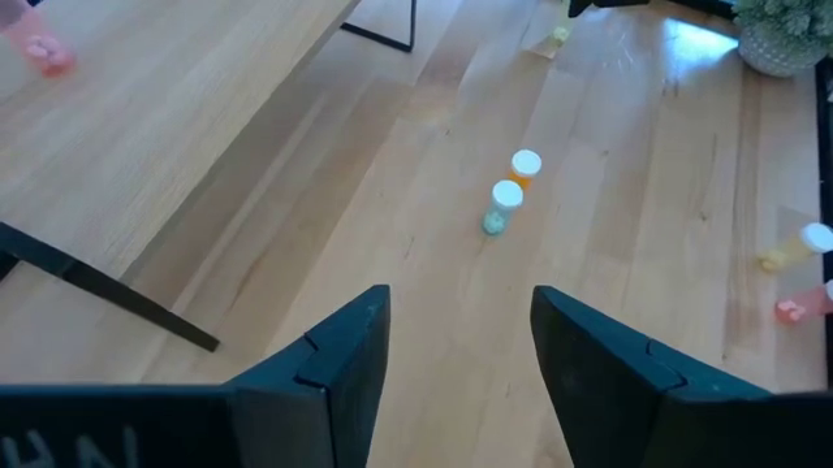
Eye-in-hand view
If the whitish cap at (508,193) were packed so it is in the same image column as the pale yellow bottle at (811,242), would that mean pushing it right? yes
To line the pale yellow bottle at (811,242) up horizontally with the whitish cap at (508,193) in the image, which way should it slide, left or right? left
